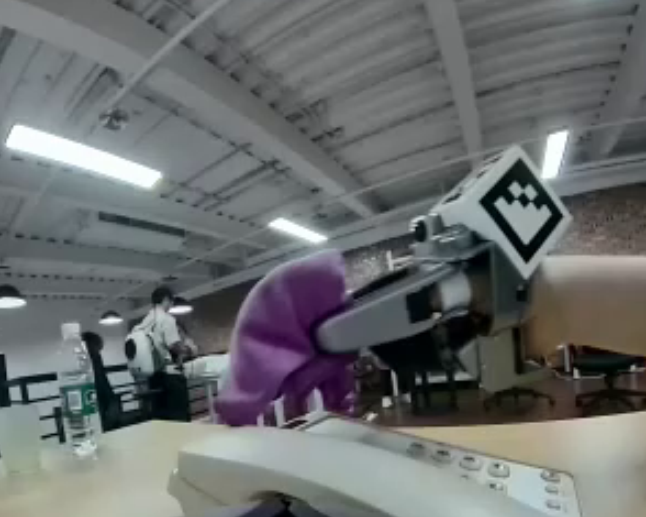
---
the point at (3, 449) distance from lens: 0.31 meters.
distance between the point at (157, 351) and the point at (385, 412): 2.55 meters.
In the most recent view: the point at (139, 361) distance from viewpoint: 2.29 meters.
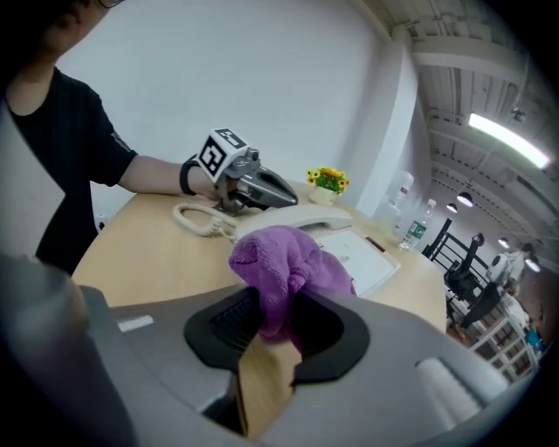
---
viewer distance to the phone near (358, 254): 0.17 meters.
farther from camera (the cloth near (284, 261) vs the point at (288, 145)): The point at (288, 145).
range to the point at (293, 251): 0.10 meters.
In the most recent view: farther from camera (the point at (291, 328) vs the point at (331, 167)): The point at (331, 167).
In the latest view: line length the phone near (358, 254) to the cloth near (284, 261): 0.14 meters.
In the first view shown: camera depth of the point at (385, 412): 3.46 meters.
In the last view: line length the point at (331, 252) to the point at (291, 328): 0.11 meters.
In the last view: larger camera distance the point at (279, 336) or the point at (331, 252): The point at (331, 252).
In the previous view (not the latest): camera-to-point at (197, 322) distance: 5.27 meters.
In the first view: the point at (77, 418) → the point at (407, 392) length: 3.96 meters.
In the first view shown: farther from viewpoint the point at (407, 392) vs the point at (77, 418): The point at (407, 392).
